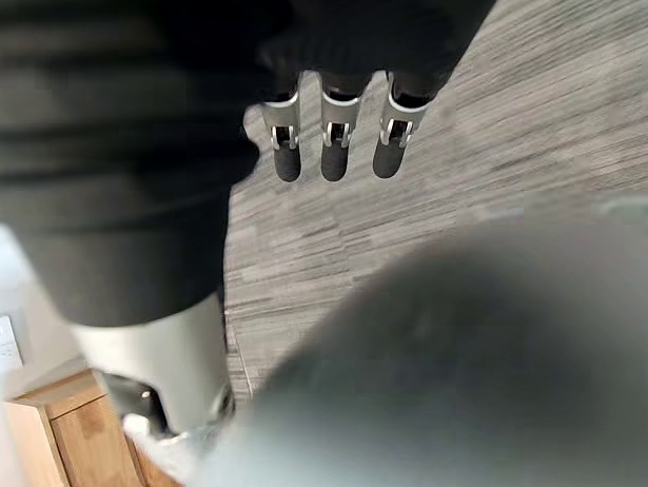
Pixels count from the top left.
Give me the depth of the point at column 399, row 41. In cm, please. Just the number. 6.8
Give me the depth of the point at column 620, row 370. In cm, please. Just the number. 10.1
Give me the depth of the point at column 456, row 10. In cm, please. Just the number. 6.5
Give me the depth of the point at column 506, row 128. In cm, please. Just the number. 66.7
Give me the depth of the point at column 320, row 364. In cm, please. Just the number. 12.5
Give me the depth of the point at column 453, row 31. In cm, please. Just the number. 7.0
